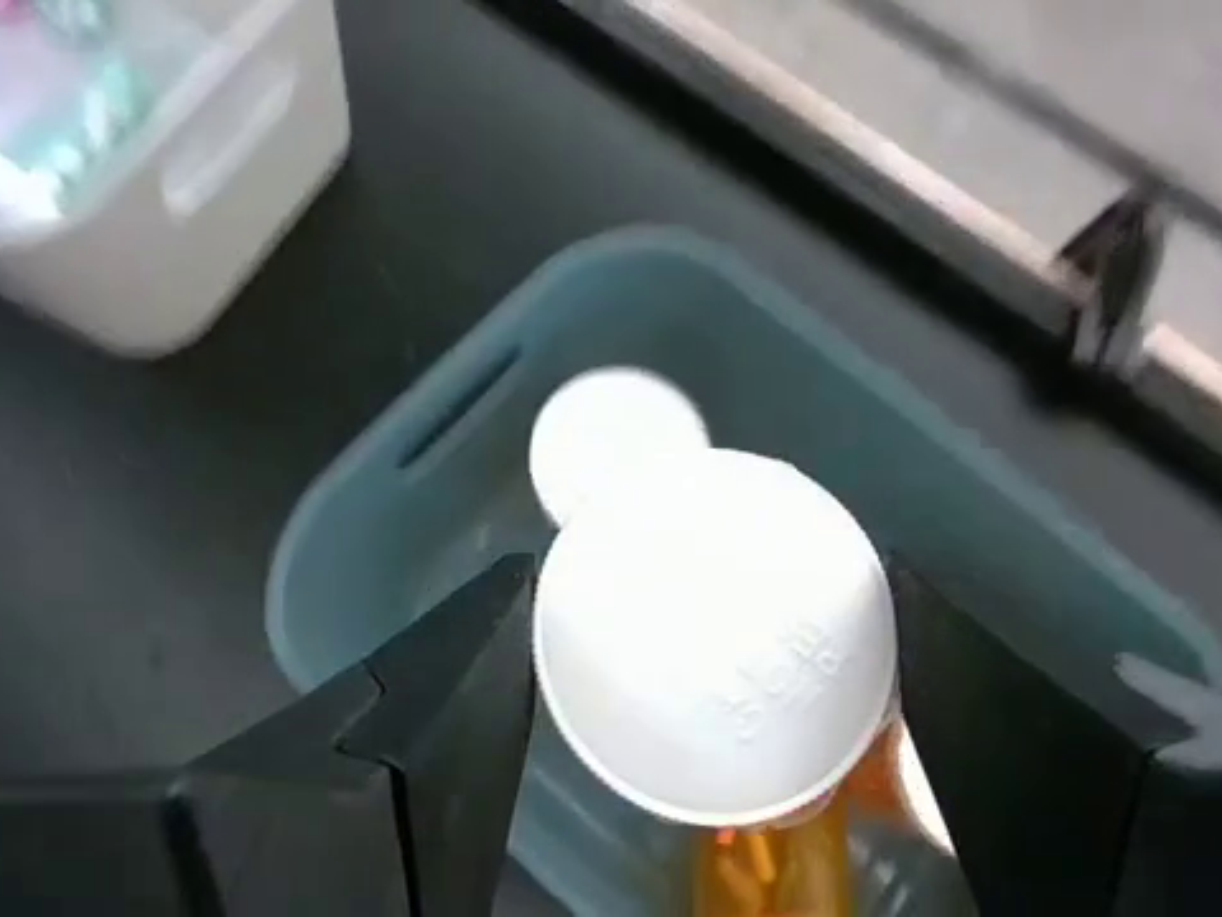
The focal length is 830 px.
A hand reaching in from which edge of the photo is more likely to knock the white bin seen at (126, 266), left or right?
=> left
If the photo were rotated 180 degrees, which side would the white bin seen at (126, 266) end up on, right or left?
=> right
